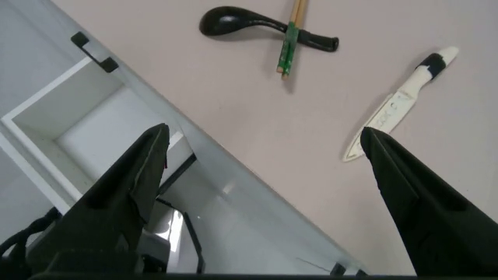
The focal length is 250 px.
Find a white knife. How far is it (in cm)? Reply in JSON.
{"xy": [398, 103], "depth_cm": 27.9}
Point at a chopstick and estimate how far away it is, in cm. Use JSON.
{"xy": [289, 32], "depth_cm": 29.4}
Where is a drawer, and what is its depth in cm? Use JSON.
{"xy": [73, 127], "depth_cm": 67.6}
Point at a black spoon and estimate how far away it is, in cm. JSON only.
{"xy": [226, 19], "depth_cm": 29.7}
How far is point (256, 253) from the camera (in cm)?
93.5
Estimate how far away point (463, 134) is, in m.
0.282
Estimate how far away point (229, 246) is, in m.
0.942
